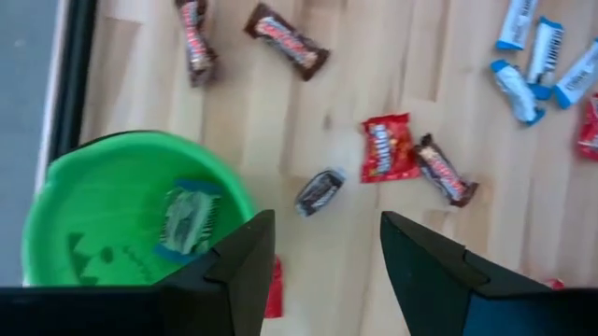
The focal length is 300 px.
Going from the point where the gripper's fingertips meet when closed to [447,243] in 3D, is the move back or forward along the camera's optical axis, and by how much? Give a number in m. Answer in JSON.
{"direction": "back", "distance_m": 0.031}

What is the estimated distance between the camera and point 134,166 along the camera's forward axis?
0.262 metres

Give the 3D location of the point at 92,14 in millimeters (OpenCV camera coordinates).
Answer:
(-233, -174, 333)

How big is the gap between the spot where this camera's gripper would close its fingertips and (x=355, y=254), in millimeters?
266

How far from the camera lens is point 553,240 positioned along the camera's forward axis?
36.9 centimetres

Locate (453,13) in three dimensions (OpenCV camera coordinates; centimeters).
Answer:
(18.2, -18.9, 35.9)

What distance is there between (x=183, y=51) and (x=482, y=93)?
35.6cm

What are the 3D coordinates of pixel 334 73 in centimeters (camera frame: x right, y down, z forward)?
(3.8, -11.4, 35.3)

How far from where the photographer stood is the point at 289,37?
1.061 feet

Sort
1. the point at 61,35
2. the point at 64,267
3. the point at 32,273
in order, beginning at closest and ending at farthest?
the point at 32,273
the point at 64,267
the point at 61,35

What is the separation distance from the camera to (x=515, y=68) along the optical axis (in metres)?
0.345

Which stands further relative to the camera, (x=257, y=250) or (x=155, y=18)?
(x=155, y=18)

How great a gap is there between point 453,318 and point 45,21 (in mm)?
474

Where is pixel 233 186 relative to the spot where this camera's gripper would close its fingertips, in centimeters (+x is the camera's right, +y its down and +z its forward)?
(-5.9, -0.8, 10.7)

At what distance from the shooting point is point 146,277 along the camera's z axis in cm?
29.6

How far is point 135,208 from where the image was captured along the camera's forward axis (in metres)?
0.313

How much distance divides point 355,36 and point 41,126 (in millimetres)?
377

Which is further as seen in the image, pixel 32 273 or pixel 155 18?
pixel 155 18

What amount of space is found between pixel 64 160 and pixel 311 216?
0.779 ft

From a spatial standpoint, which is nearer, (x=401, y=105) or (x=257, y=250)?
(x=257, y=250)

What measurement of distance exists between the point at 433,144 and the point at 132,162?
0.991 feet

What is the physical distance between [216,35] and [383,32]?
195 mm

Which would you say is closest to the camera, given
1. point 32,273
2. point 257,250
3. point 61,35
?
point 257,250

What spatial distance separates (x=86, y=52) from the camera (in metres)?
0.333

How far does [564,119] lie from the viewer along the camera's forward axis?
14.44 inches

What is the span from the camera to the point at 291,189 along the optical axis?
0.353 metres

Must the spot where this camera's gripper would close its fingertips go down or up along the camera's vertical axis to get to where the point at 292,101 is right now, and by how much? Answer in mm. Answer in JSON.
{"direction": "up", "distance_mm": 100}
